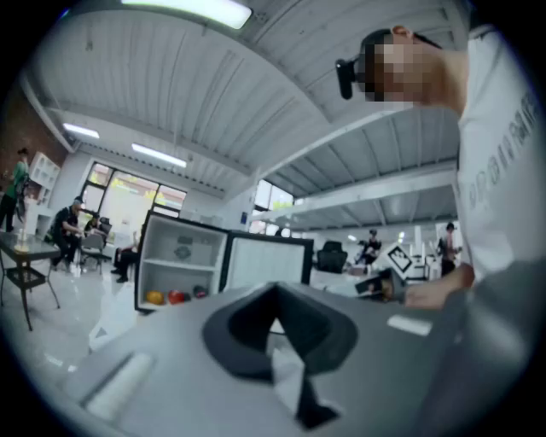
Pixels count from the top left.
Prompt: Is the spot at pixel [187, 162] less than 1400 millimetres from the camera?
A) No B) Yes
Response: A)

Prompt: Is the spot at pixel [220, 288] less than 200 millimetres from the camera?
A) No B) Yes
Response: A)

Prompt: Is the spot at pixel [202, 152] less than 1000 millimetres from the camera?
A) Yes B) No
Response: B)

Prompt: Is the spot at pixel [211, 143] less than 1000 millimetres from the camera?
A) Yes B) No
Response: B)

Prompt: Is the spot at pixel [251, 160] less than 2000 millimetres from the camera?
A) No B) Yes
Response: A)

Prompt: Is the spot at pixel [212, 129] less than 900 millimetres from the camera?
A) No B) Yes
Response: A)

